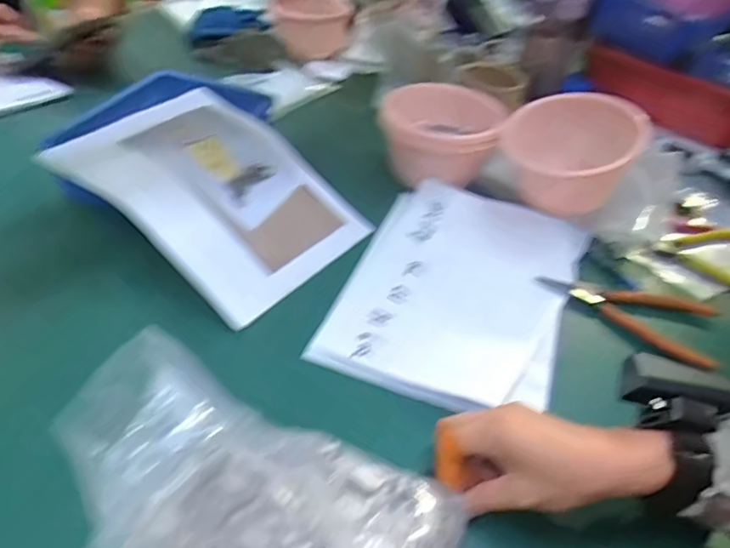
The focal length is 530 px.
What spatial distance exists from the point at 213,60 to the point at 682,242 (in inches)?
31.93

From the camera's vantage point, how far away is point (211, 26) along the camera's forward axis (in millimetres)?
957

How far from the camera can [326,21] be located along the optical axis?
981 mm

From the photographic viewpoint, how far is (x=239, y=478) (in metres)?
0.346

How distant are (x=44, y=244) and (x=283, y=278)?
0.267 meters

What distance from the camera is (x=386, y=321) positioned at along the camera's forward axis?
1.674ft

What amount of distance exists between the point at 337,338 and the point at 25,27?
2.387 ft

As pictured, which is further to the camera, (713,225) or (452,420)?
(713,225)

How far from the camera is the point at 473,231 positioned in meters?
0.618

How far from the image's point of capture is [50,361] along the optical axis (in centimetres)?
56.9

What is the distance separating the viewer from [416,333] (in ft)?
1.691

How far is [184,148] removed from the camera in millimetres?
560

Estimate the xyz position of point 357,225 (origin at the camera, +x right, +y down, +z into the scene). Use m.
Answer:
(-0.009, -0.057, 0.616)

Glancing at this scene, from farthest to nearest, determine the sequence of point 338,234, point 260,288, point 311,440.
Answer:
point 338,234
point 260,288
point 311,440

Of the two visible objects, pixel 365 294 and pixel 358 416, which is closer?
pixel 358 416

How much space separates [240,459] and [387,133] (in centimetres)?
43.1

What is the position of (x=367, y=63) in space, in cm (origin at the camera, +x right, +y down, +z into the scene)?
(0.5, -40.1, 100.8)

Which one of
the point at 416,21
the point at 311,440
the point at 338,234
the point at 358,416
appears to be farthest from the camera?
the point at 416,21

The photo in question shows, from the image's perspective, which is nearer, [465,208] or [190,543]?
[190,543]

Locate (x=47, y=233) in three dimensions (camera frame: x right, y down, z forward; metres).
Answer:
(-0.342, -0.043, 0.568)

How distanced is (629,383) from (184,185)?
1.413 feet

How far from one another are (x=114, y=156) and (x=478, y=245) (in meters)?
0.400

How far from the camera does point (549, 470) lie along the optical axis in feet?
1.108
